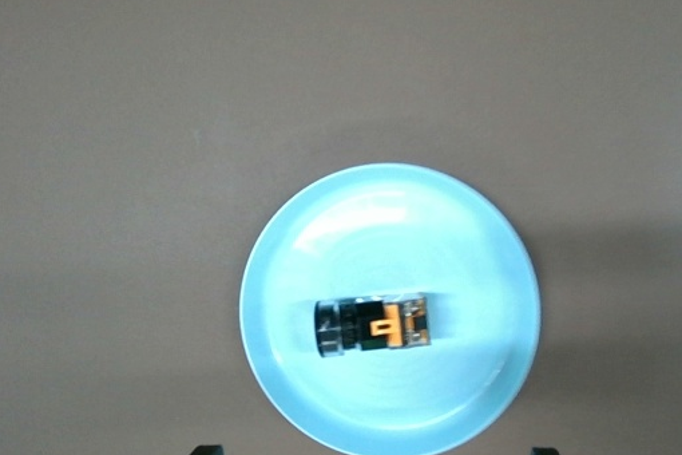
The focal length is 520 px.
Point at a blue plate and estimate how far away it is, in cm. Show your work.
Position in the image: (388, 228)
Endpoints: (240, 311), (539, 311)
Size in pixels = 539 - 240 = 299 px
Real size ≈ 18.7 cm
Distance = focal length · real size / size in pixels = 520 · 18.7 / 299 = 32.5 cm
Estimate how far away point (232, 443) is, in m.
0.356
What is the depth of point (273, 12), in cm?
32.4
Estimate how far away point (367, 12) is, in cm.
31.9
